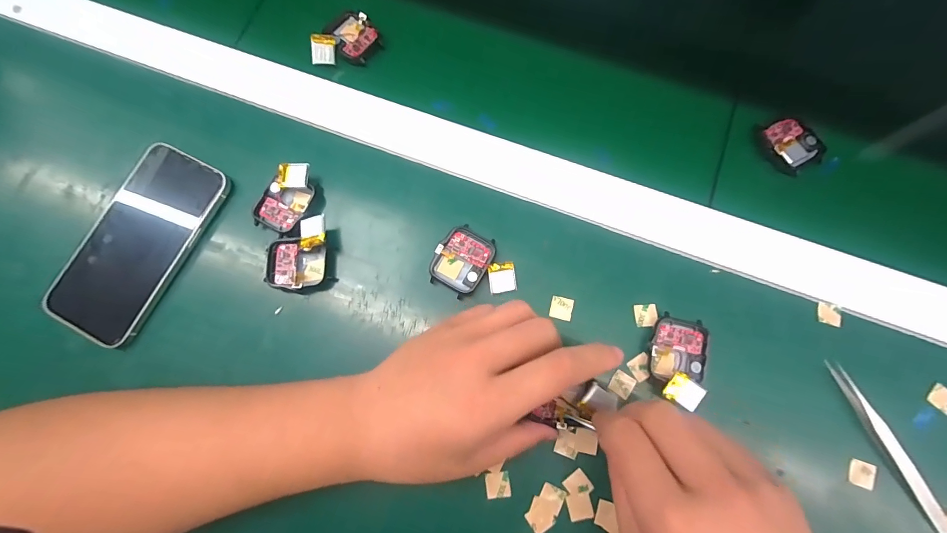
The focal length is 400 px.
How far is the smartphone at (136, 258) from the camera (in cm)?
29.9
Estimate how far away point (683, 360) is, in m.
0.26
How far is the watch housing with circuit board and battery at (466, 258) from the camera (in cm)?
28.5
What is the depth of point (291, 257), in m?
0.28
